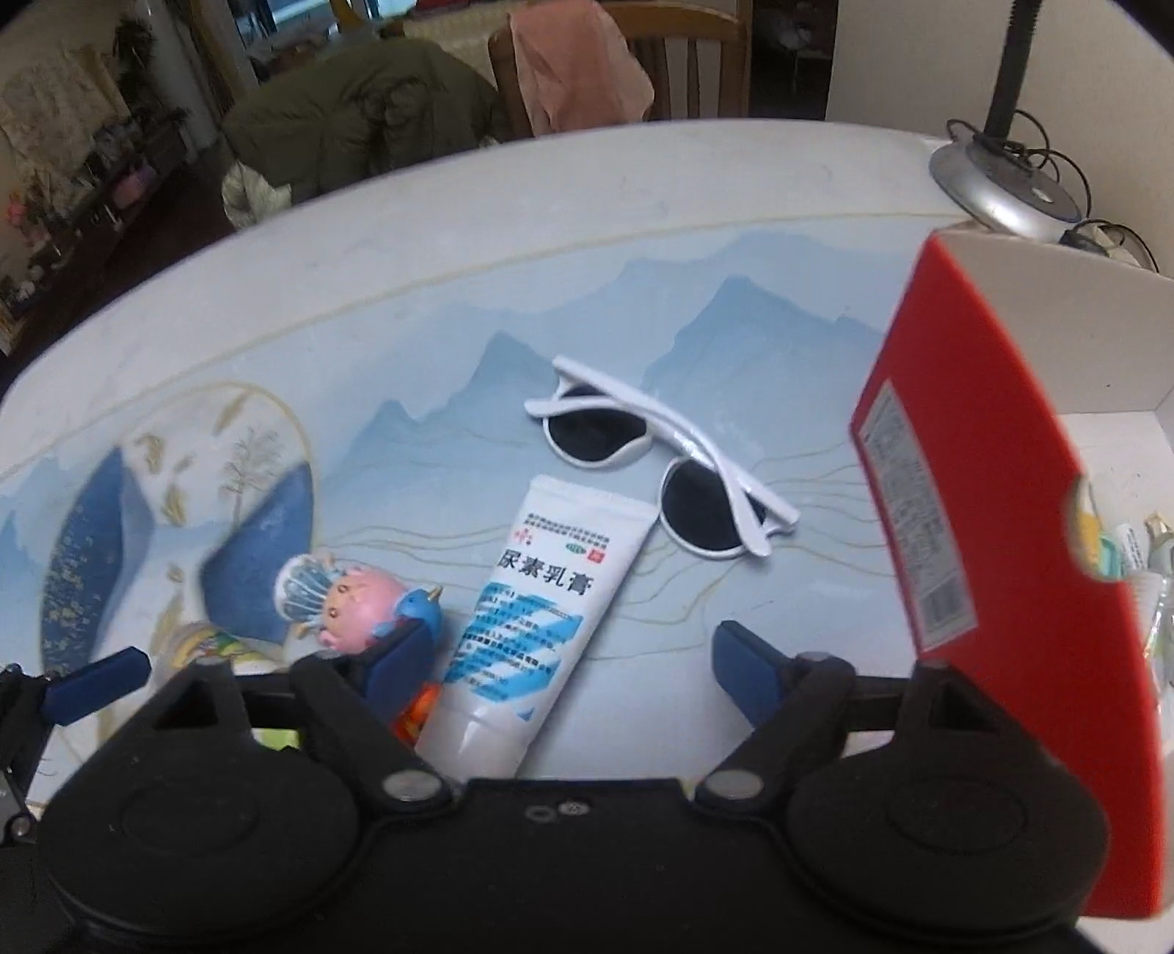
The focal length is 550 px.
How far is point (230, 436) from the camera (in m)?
0.274
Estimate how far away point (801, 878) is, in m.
0.041
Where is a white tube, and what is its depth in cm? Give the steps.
Location: (572, 544)
Opposite edges: (476, 607), (580, 654)
Span in pixels = sqrt((580 - 476)**2 + (654 - 607)**2) = 114 px
True span ~ 4.0 cm
Depth = focal length * true span / span in pixels = 550 * 4.0 / 114 = 19.3 cm
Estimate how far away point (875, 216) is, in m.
0.318
